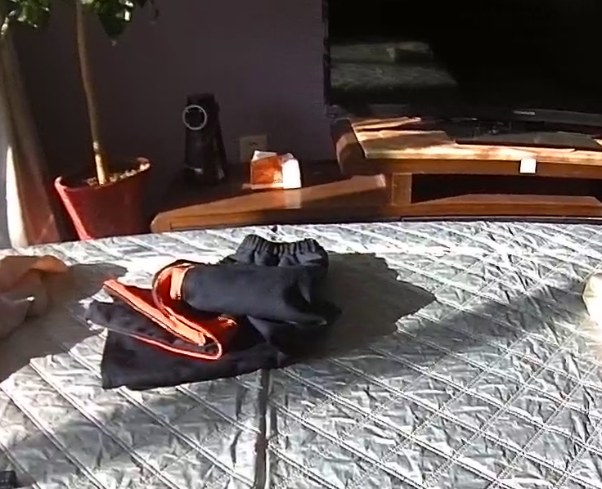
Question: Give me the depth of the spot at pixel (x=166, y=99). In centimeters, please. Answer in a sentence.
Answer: The distance between the lens and the spot at pixel (x=166, y=99) is 166.4 cm.

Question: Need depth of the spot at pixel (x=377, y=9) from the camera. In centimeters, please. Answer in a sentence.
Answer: In this image, the depth of the spot at pixel (x=377, y=9) is roughly 143.3 cm.

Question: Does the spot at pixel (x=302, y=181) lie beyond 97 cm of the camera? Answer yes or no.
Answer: Yes.

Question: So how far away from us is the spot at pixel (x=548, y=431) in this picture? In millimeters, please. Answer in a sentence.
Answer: From the viewpoint of this photo, the spot at pixel (x=548, y=431) is 573 mm away.

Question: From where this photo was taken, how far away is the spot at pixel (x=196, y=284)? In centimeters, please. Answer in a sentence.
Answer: Seen from the camera, the spot at pixel (x=196, y=284) lies at a depth of 72.8 cm.

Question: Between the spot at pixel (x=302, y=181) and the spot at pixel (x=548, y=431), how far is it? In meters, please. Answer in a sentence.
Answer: The spot at pixel (x=302, y=181) lies at a distance from the spot at pixel (x=548, y=431) of about 1.170 m.

